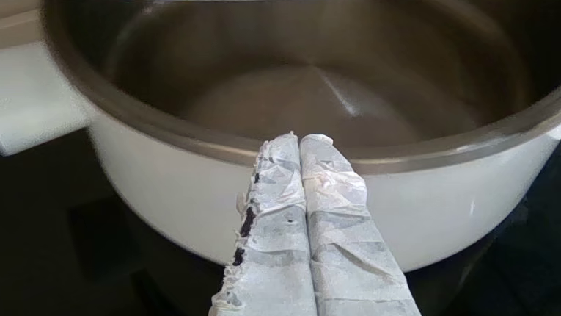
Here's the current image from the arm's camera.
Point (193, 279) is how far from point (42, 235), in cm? approximately 10 centimetres
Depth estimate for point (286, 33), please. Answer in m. approximately 0.39 metres
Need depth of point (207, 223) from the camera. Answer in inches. approximately 9 inches
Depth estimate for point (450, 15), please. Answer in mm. approximately 370 millimetres
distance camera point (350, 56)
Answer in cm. approximately 39 centimetres
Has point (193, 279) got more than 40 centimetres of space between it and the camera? no
